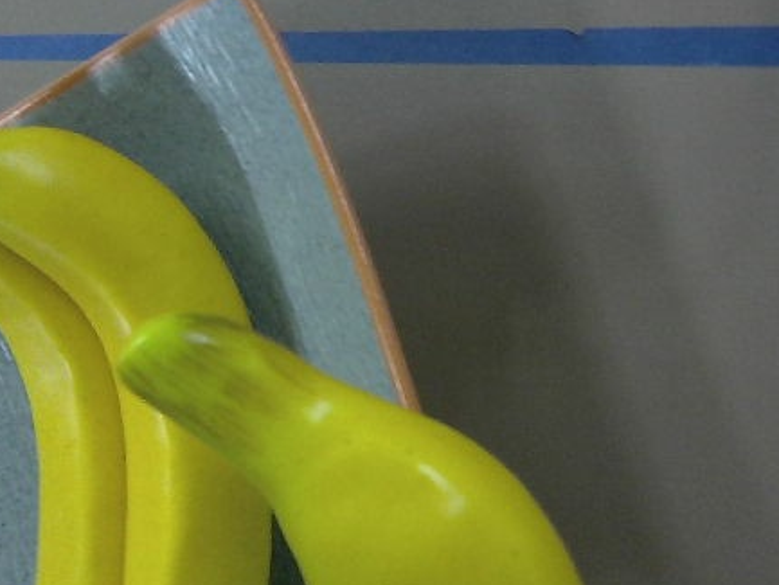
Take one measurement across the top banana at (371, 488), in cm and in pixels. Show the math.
Real span ~ 2.8 cm
Opposite edges: (293, 551), (448, 428)
Span in pixels = sqrt((448 - 293)**2 + (551 - 428)**2) = 198 px
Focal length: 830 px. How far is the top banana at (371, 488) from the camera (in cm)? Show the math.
Distance from the camera = focal length * real span / span in pixels = 830 * 2.8 / 198 = 11.7 cm
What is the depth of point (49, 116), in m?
0.21
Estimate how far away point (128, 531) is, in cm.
18.2
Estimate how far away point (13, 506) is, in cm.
23.3
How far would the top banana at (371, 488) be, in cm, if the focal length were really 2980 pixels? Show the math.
Distance from the camera = focal length * real span / span in pixels = 2980 * 2.8 / 198 = 42.1 cm
